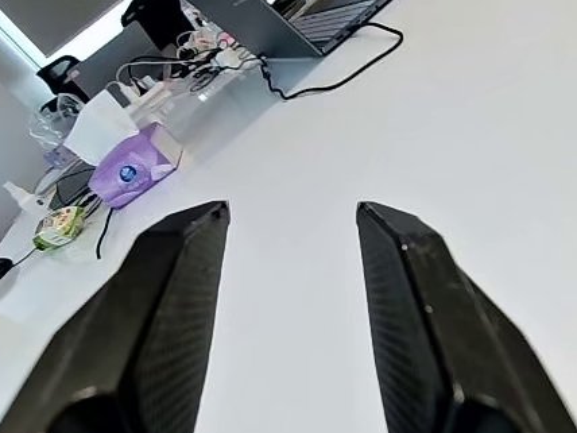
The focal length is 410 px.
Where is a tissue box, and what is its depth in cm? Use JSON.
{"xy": [147, 155], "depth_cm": 57.0}
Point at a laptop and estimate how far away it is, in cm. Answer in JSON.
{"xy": [240, 14], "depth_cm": 60.4}
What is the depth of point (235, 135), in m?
0.557
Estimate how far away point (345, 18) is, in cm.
64.7
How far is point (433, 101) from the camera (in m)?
0.330
